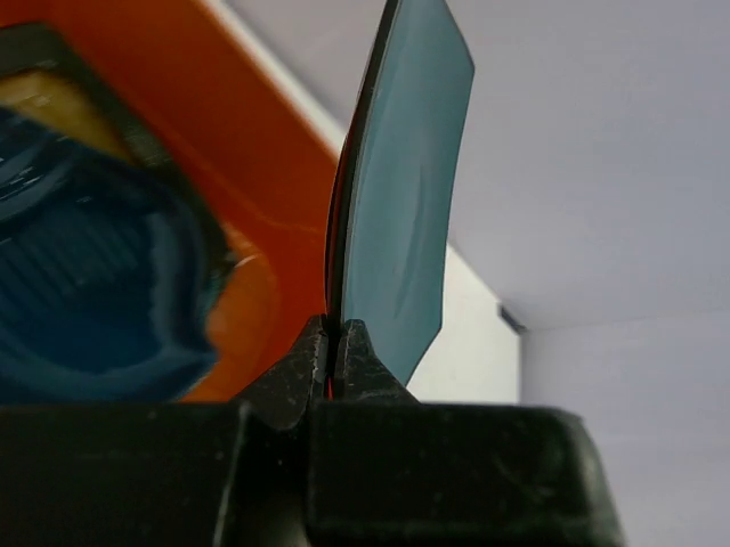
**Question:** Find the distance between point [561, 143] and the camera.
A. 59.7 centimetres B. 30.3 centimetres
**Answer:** A

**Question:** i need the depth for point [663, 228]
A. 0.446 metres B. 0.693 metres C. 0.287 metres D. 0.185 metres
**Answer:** B

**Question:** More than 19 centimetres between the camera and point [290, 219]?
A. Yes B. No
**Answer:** A

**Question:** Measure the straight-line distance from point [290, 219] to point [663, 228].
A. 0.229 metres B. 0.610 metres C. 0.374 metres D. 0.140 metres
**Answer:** B

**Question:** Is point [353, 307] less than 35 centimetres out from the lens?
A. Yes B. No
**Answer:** A

